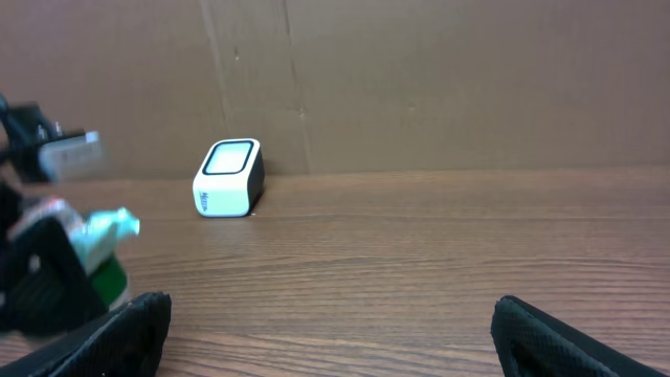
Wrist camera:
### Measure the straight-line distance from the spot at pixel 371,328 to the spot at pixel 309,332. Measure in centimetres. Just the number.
5.7

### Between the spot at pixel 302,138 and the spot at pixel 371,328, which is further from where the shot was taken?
spot at pixel 302,138

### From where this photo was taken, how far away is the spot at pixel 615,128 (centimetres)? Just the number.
52.7

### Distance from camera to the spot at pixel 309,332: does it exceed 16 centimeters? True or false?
true

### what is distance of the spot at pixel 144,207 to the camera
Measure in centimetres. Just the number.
58.9

